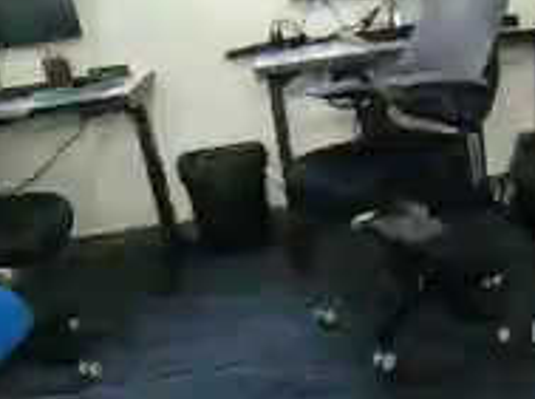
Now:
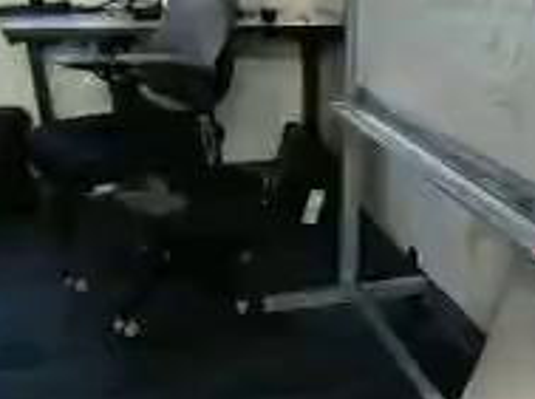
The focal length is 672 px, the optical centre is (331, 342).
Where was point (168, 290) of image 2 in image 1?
[417, 317]
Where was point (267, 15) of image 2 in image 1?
[510, 20]
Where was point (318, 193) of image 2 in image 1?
out of view
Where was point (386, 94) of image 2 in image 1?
out of view
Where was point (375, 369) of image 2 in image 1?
out of view
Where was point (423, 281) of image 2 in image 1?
out of view
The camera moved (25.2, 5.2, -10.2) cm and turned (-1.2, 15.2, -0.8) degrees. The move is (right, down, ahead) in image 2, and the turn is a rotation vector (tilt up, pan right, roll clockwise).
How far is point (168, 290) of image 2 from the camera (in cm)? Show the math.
Same point in image 1: (417, 317)
Lens distortion: small
Without the rotation = (417, 317) rotated by (1.2, -15.2, 0.8) degrees = (238, 303)
Shift in x = 238 - 168 = 70 px
Pixels from centre = 238 - 331 = -93 px
Depth = (focal length * move right - pixels from centre * move ahead) / shift = (672 * 25.2 - (-93) * (-10.2)) / 70 = (16934.4 - 948.6) / 70 = 15985.8 / 70 = 228.4 cm
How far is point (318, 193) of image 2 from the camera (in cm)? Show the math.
Same point in image 1: out of view, so can't triangulate
Estimated depth ≈ 268.6 cm
